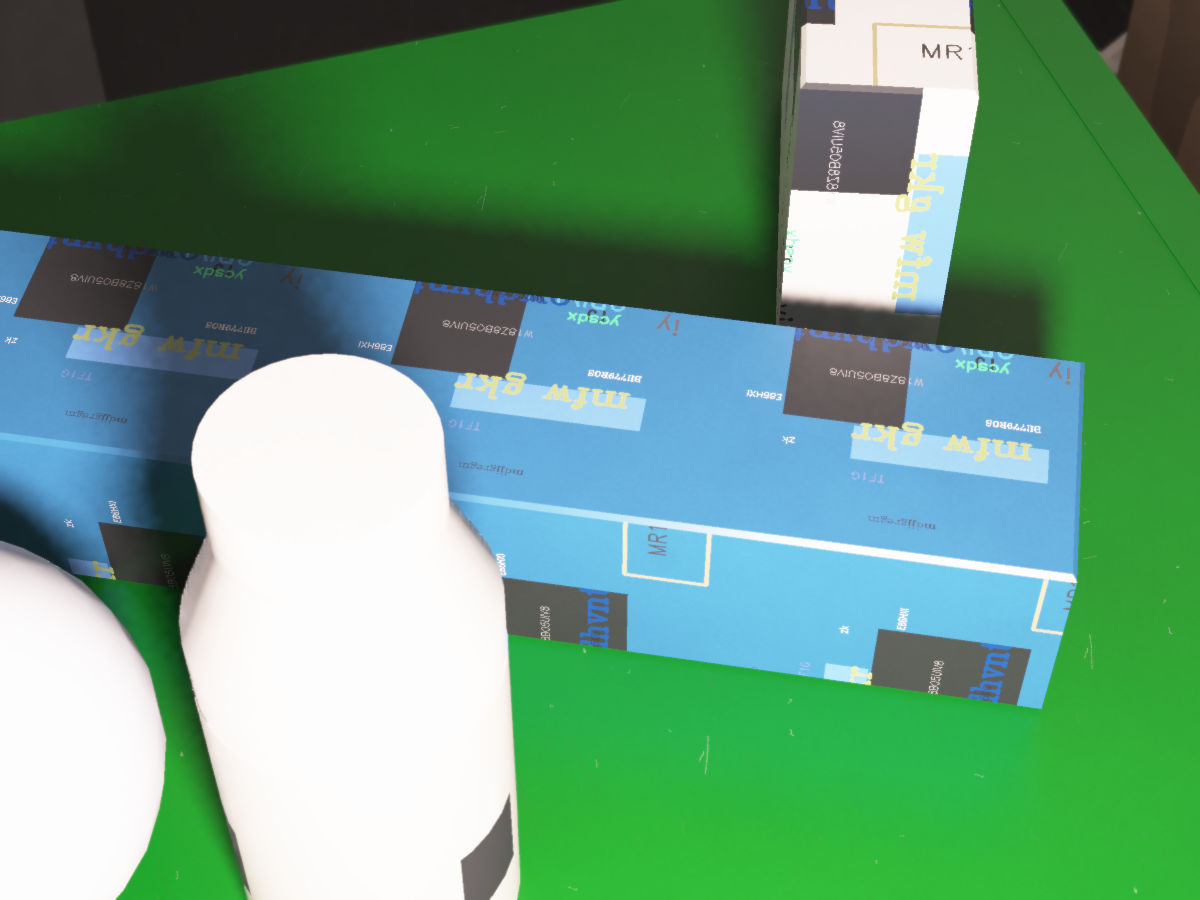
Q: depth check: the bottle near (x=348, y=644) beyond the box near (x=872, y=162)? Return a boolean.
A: false
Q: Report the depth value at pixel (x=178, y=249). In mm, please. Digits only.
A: 429
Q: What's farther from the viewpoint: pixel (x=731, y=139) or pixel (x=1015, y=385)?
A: pixel (x=731, y=139)
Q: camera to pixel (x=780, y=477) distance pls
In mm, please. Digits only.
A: 344
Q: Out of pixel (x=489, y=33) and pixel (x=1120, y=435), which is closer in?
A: pixel (x=1120, y=435)
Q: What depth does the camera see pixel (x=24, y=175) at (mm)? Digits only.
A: 443
